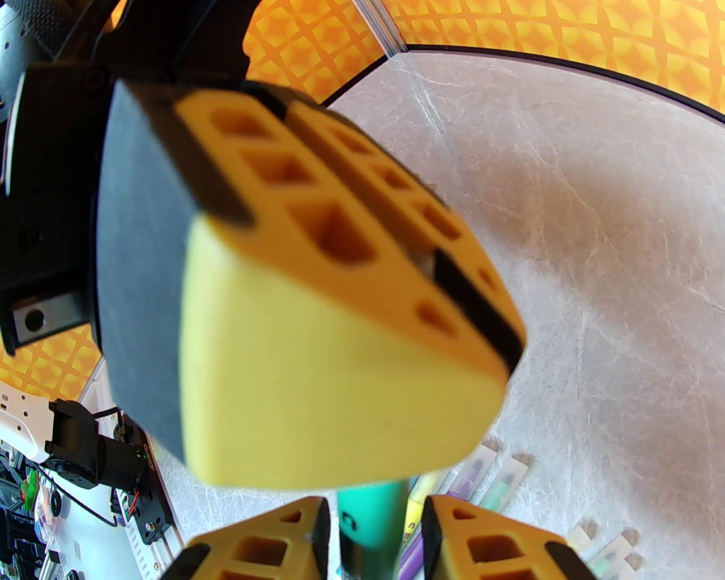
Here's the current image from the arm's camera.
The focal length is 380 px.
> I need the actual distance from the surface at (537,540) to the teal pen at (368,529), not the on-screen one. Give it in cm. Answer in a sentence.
The segment joining the surface at (537,540) and the teal pen at (368,529) has a length of 3.8cm.
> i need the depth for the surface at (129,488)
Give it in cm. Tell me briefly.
From the lens, the surface at (129,488) is about 34.9cm away.
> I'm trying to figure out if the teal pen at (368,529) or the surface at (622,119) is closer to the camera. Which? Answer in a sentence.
Between the teal pen at (368,529) and the surface at (622,119), the one more in the foreground is the teal pen at (368,529).
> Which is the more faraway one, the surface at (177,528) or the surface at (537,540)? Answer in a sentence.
Of the surface at (177,528) and the surface at (537,540), the one with the larger depth is the surface at (177,528).
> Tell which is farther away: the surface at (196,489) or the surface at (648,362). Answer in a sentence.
Of the surface at (196,489) and the surface at (648,362), the more distant from the viewpoint is the surface at (196,489).
